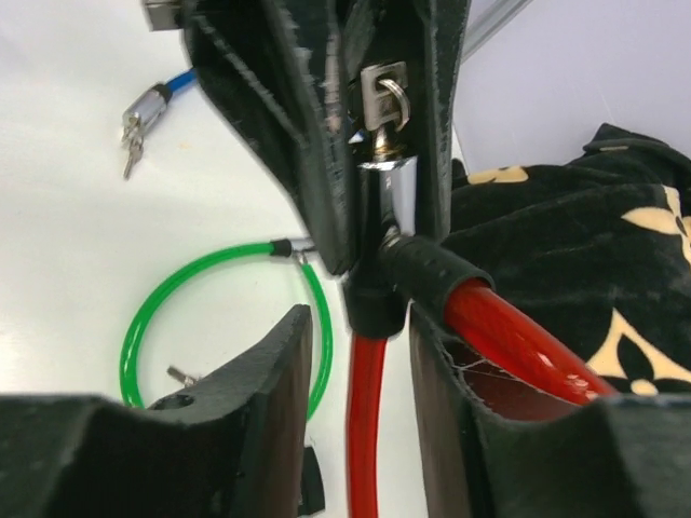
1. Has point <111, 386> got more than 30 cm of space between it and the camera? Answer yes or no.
Yes
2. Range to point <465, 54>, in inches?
It's 33.7 in away.
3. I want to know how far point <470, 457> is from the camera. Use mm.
About 64 mm from the camera.
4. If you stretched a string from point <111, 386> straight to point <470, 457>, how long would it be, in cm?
It's about 38.0 cm.
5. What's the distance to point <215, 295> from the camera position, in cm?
I'd say 45.7 cm.
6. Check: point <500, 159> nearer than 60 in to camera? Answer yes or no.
Yes
